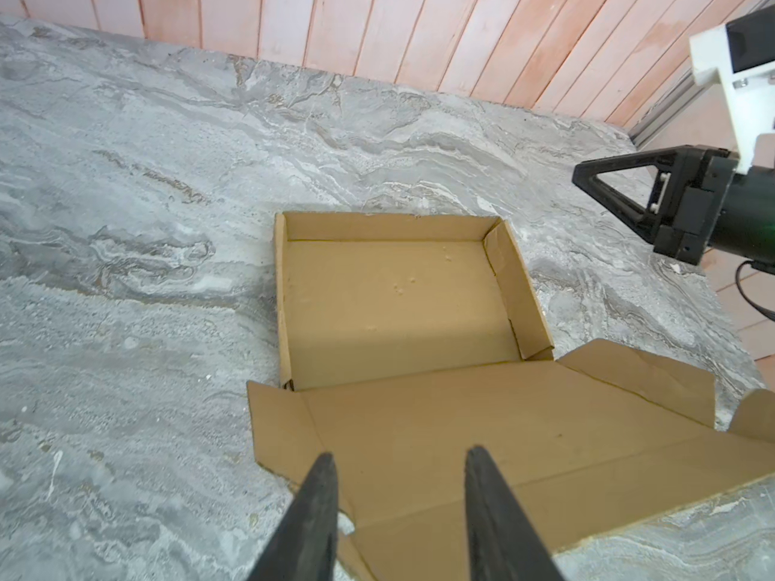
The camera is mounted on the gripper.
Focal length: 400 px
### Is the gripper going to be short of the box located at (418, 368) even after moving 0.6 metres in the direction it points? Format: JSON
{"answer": false}

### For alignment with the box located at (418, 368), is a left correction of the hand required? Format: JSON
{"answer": false}

